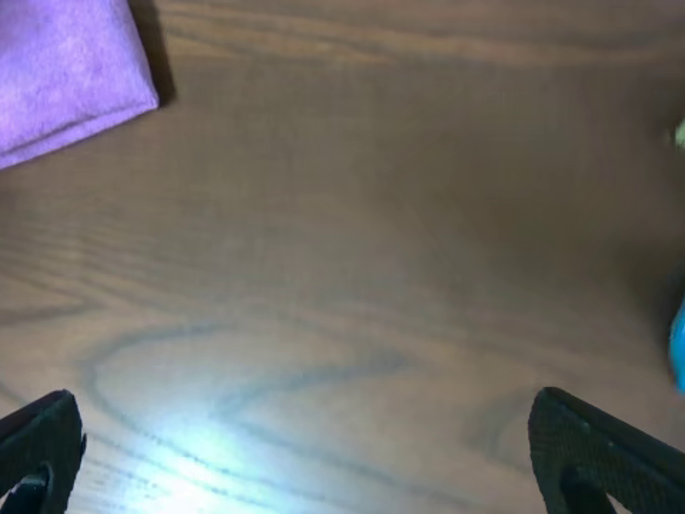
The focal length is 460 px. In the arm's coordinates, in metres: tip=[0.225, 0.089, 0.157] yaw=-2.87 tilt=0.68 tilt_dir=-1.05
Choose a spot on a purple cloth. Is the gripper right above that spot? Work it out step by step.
Purple cloth: at (27, 69)
Where the gripper would land: (358, 387)
Gap right in the picture ≈ -0.206 m
Gap up in the picture ≈ 0.195 m
Picture right, in the arm's axes = (cos(yaw), sin(yaw)) = (cos(-2.87), sin(-2.87)) = (-0.963, -0.268)
Picture up, in the arm's axes = (-sin(yaw), cos(yaw)) = (0.268, -0.963)
Move = gap right × picture right + gap up × picture up = -0.206 × (-0.963, -0.268) + 0.195 × (0.268, -0.963) = (0.251, -0.133) m
New position = tip + move = (0.225, 0.089) + (0.251, -0.133) = (0.476, -0.044) m
Distance to move = √(0.251² + (-0.133)²) = 0.284 m
Lined up (within 0.02 m)? 0.284 ≥ 0.02, so no
